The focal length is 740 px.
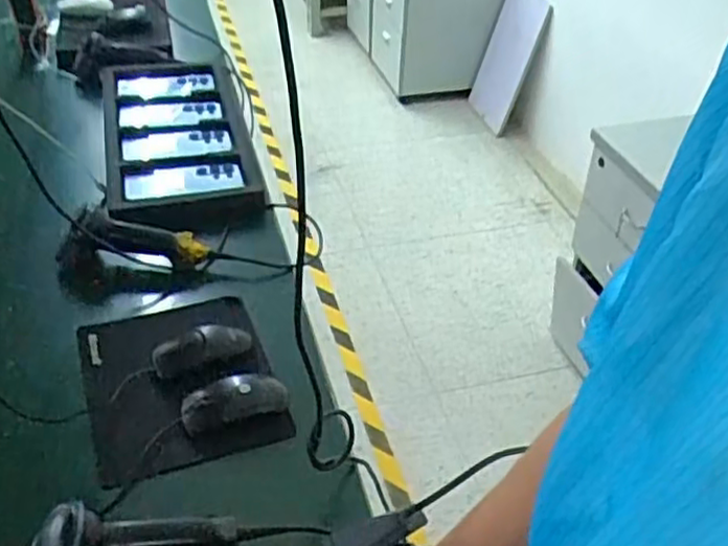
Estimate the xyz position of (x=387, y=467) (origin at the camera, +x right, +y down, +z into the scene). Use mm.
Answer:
(51, 417, 1581)

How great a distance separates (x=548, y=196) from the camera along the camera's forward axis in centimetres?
240.6

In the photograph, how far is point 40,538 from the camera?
605mm

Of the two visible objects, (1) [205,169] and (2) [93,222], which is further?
(1) [205,169]

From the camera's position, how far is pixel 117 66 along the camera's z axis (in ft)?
4.272

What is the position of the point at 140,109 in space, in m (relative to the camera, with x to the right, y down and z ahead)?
(-0.373, -0.273, 1.229)

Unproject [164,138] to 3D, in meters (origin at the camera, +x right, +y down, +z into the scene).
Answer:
(-0.316, -0.213, 1.166)

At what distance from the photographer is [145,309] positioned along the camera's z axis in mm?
949

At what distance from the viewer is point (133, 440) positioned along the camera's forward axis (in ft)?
2.438

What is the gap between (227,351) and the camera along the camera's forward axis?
82.6cm

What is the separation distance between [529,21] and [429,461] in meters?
1.662

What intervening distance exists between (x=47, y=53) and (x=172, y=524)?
1061 mm

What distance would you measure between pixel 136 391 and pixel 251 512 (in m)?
0.187

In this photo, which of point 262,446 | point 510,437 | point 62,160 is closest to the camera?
point 262,446

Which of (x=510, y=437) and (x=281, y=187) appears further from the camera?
(x=281, y=187)

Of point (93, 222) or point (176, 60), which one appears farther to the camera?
point (176, 60)

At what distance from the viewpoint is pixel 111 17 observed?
1483 millimetres

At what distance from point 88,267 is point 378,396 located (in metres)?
0.913

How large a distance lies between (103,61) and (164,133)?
11.55 inches

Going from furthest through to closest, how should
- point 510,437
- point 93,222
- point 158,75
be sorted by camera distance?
point 510,437, point 158,75, point 93,222

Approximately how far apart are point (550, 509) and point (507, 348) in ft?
5.079

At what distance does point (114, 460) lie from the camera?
719 mm

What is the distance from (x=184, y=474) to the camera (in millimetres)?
722
